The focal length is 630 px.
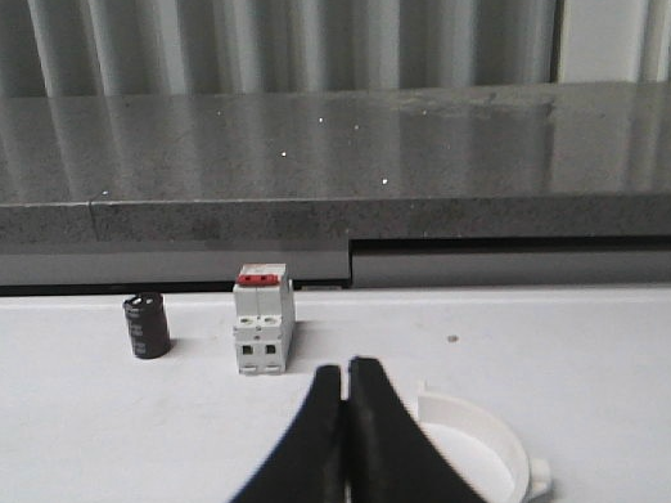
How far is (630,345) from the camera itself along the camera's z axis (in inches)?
19.50

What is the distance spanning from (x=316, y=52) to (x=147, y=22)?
0.947 ft

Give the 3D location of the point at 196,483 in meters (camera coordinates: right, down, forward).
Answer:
(-0.083, 0.138, 0.385)

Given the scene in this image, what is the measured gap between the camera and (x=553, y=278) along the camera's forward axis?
595mm

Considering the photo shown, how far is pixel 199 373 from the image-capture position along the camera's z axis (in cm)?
48.9

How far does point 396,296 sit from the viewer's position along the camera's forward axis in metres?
0.588

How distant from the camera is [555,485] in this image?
0.369m

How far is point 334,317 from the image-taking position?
558mm

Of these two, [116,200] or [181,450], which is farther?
[116,200]

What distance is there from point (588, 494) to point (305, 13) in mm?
854

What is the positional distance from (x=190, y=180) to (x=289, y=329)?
0.671 ft

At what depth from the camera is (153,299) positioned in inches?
19.77

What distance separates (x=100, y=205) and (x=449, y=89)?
649mm

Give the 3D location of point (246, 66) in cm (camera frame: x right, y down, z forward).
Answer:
(-14.9, -30.9, 105.4)

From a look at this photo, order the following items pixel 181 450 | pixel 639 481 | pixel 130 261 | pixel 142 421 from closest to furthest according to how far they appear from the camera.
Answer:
1. pixel 639 481
2. pixel 181 450
3. pixel 142 421
4. pixel 130 261

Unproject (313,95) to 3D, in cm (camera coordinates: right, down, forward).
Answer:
(-3.7, -25.5, 103.4)

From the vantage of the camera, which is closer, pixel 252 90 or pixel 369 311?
pixel 369 311

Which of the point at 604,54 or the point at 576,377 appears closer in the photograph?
the point at 576,377

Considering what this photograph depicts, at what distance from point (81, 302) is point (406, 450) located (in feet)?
1.906

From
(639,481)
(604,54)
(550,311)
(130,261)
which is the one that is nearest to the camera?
(639,481)

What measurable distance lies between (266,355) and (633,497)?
25.5cm

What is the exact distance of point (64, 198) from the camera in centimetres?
59.1

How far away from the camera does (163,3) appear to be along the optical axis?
102.0cm
